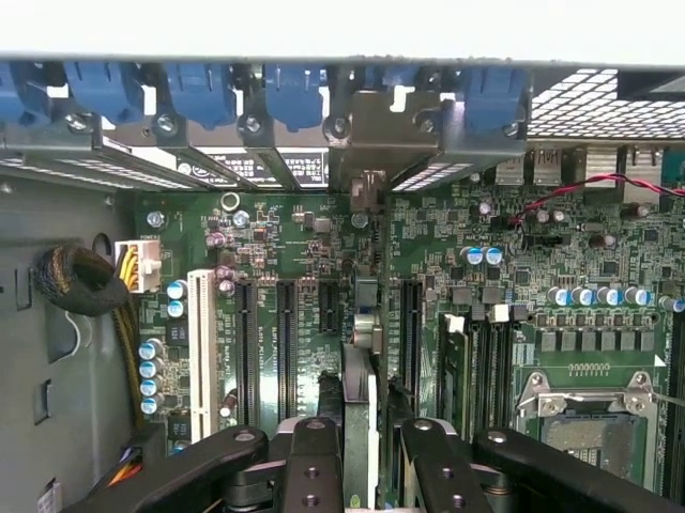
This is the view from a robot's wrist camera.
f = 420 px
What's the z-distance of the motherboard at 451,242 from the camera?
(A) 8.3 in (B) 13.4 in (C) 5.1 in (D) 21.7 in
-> (A)
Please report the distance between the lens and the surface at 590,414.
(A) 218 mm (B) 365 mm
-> (A)
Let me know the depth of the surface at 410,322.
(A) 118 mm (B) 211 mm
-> (B)
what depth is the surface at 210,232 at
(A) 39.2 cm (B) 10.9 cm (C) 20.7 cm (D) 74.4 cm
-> (C)
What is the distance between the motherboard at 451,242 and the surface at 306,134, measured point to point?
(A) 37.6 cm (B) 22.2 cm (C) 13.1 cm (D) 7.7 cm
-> (C)
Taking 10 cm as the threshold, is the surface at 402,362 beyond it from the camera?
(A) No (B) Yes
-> (B)
